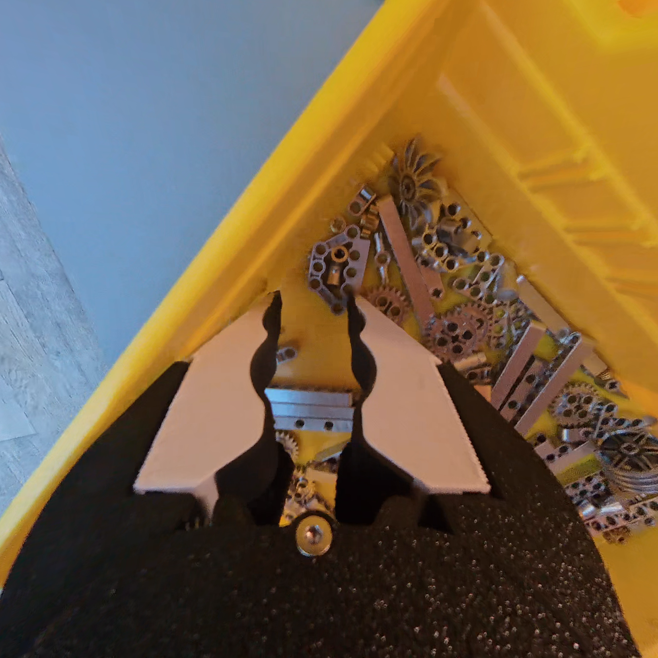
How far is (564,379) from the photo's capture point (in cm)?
16.1

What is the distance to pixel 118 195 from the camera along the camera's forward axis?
14.8 cm

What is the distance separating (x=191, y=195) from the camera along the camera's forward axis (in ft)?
0.49

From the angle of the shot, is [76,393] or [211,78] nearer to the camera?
[211,78]

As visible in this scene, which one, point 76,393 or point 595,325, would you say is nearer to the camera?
point 595,325

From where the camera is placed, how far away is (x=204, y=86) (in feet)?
0.44

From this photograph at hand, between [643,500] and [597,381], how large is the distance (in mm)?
86

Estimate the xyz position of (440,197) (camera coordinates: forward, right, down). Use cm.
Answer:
(12.9, 4.4, -5.2)

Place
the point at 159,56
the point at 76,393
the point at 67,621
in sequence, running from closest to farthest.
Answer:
the point at 67,621, the point at 159,56, the point at 76,393

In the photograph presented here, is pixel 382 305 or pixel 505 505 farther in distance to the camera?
pixel 382 305

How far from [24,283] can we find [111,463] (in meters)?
1.08

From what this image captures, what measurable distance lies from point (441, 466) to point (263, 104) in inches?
5.98

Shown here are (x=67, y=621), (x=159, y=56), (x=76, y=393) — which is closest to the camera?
(x=67, y=621)

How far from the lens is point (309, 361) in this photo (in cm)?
17.1

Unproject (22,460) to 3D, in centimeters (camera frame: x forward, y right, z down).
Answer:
(100.3, -99.4, 42.7)

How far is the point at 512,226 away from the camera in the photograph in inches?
5.05

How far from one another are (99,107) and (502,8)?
0.514 ft

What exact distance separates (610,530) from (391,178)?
0.24 metres

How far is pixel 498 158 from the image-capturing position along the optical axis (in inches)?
4.00

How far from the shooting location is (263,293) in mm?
142

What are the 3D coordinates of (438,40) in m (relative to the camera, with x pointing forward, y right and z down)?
(0.069, 0.023, -0.061)

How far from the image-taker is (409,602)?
0.04 meters

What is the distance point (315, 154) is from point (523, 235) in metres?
0.10
